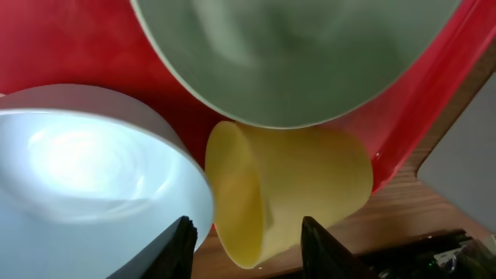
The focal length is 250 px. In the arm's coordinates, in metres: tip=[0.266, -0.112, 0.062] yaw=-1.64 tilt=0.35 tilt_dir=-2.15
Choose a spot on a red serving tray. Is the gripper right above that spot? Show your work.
Red serving tray: at (73, 41)
Where the gripper would land: (212, 135)
Offset right in the picture ≈ -0.054 m
Offset up in the picture ≈ 0.055 m
Picture right, in the arm's axes = (cos(yaw), sin(yaw)) = (cos(-1.64), sin(-1.64)) = (-0.069, -0.998)
Picture up, in the arm's axes = (-sin(yaw), cos(yaw)) = (0.998, -0.069)
Move = offset right * picture right + offset up * picture up = -0.054 * (-0.069, -0.998) + 0.055 * (0.998, -0.069) = (0.059, 0.050) m
Target = tip + move = (0.266, -0.112) + (0.059, 0.050) = (0.325, -0.062) m
Distance to move = sqrt(0.059^2 + 0.050^2) = 0.077 m
Lined up (within 0.02 m)? 0.077 >= 0.02, so no
